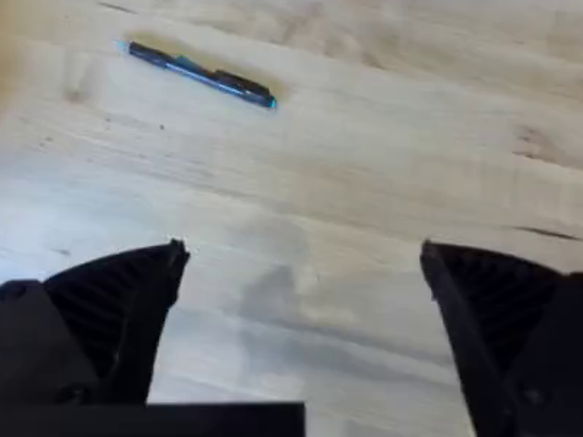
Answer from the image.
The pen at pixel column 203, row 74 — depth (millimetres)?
439mm.
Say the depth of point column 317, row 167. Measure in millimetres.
435mm.
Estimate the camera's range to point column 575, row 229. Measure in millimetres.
431mm.
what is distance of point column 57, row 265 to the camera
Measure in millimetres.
428mm.
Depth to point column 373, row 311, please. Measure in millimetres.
423mm.
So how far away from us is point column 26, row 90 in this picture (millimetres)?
443mm.
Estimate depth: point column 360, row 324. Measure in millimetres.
422mm.
